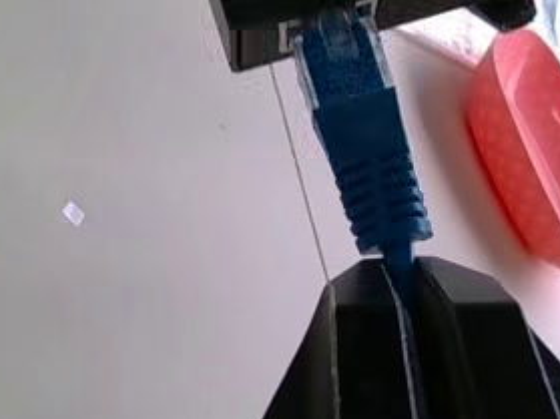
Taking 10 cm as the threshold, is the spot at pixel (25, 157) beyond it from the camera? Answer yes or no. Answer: Yes.
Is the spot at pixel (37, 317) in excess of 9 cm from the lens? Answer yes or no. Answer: Yes.
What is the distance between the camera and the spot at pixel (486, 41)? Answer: 53.1 cm.
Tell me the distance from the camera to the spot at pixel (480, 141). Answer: 44.0 cm.
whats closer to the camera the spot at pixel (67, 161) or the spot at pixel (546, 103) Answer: The spot at pixel (67, 161).
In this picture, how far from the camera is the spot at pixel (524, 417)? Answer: 6.3 cm.
